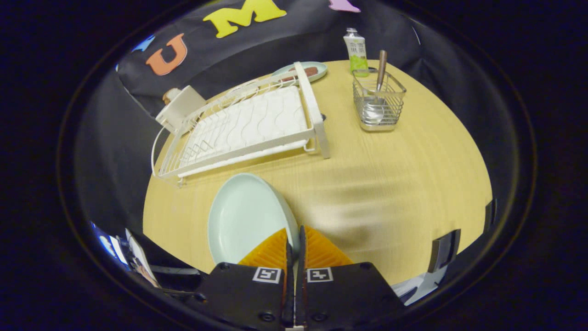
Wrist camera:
Estimate how far the dish rack at (248, 124) lies from the wooden table at (391, 184) in the physical scene. Report lengths in cm. Return JSON.
=> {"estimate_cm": 34}
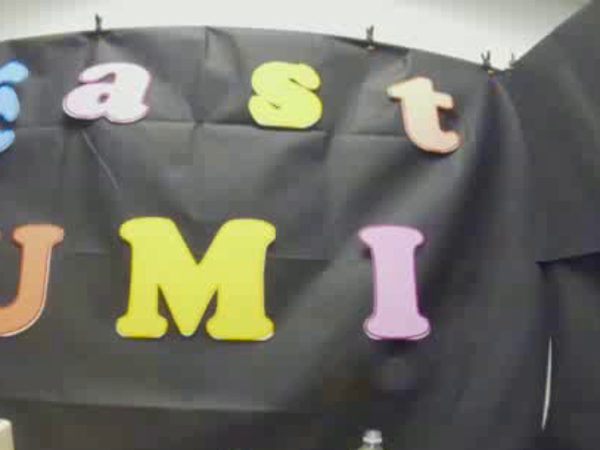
Estimate how far the point at (395, 435) lies from the point at (18, 446) in the physical scene. Report lengths in cm. Return JSON.
=> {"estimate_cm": 86}
